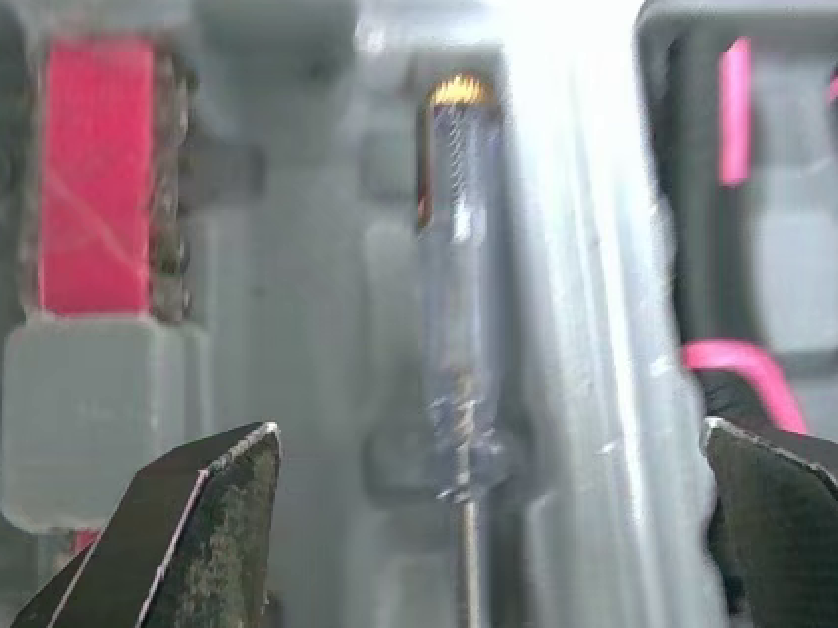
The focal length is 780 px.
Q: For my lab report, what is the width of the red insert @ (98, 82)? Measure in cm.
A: 1.6 cm
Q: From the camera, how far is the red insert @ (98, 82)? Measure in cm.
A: 12.1 cm
